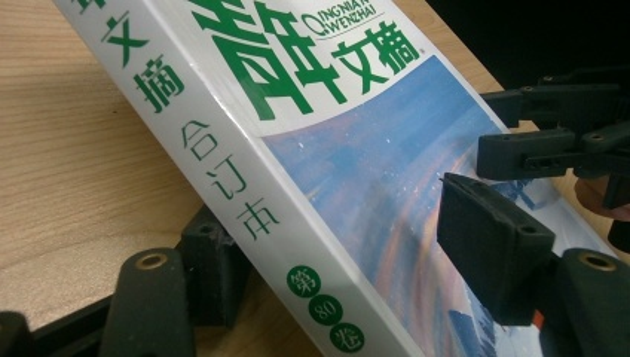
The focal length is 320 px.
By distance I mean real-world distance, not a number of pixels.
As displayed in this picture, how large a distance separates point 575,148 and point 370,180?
12.0 centimetres

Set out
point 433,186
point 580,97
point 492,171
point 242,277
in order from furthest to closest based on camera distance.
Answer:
point 580,97 > point 492,171 > point 433,186 > point 242,277

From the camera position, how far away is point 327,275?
0.213ft

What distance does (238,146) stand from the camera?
0.063 meters

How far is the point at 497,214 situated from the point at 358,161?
0.150 feet

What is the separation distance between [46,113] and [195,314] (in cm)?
7.8

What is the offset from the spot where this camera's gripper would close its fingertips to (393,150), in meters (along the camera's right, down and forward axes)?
(0.021, -0.018, 0.014)

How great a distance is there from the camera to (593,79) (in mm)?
195

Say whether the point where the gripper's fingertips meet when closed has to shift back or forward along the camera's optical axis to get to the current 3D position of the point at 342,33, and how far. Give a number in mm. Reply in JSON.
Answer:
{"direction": "forward", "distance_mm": 31}

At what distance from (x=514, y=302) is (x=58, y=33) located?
0.158m

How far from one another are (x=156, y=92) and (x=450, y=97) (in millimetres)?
165

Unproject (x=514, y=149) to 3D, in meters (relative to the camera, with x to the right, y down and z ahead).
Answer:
(0.094, -0.014, 0.151)

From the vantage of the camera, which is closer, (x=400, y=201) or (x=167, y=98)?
(x=167, y=98)

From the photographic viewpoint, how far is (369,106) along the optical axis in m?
0.132

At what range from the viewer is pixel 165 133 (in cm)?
6.7

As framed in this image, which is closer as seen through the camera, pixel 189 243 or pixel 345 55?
pixel 189 243

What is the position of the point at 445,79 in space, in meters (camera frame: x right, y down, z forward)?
(0.076, -0.058, 0.189)

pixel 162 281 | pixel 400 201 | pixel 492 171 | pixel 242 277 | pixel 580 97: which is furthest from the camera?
pixel 580 97

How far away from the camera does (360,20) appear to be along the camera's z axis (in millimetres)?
163

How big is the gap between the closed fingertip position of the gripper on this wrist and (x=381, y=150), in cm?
2.4

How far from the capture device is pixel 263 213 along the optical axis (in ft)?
0.213

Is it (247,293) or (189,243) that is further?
(247,293)

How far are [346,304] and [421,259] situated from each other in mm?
41

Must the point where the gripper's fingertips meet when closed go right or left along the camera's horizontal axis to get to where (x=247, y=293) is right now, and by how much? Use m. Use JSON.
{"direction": "left", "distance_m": 0.031}

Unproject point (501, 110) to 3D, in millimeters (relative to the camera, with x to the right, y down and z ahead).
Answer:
(117, -43, 202)

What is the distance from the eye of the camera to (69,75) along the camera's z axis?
0.105 metres

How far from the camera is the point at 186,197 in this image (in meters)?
0.104
